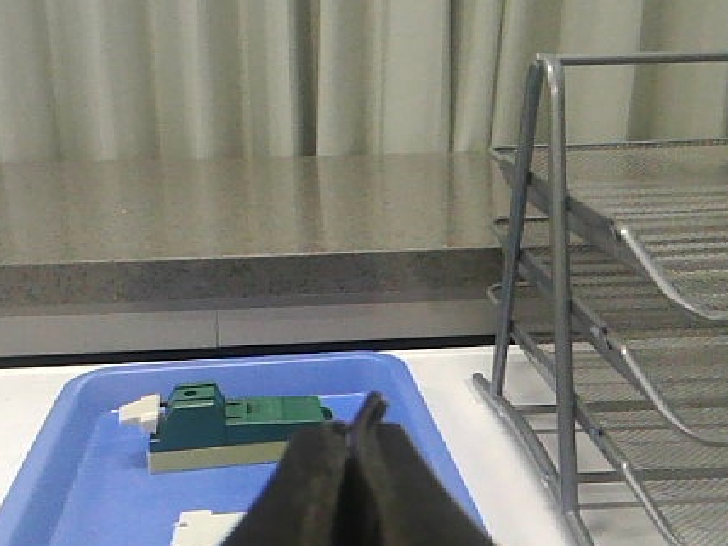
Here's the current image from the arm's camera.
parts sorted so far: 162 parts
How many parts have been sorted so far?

So far, 162 parts have been sorted.

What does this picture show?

It shows a robot gripper's view of a blue tray holding a green and beige object, with a metal mesh rack standing beside it.

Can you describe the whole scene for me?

A shallow blue tray sits on a white surface, with a dark green and beige object in it and part of another pale piece near the front. A grey metal rack with sloping mesh shelves stands on the right. Behind them is a speckled, shiny stone-like ledge with pale curtains hanging at the back.

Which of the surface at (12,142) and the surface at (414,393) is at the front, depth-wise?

the surface at (414,393)

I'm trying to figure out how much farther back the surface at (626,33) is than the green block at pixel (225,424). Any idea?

around 58.2 cm

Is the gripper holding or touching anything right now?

Nothing that can be seen

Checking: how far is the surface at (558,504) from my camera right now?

around 49.4 cm

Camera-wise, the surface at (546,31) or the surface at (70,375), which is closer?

the surface at (70,375)

